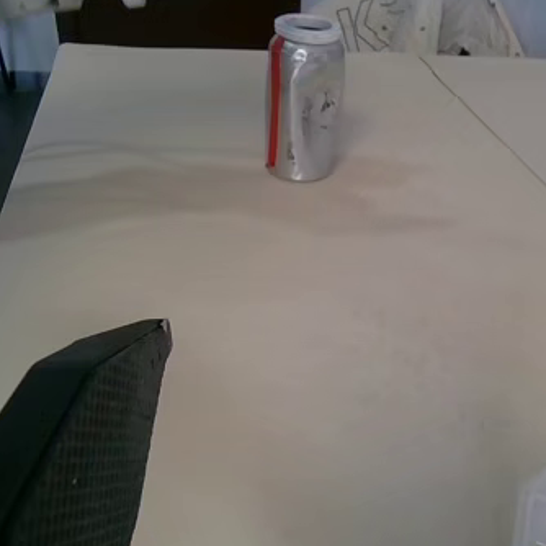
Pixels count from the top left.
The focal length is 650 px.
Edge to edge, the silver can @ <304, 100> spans 2.0 inches.
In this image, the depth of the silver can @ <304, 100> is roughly 16.7 inches.
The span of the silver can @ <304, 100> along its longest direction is 4.4 inches.
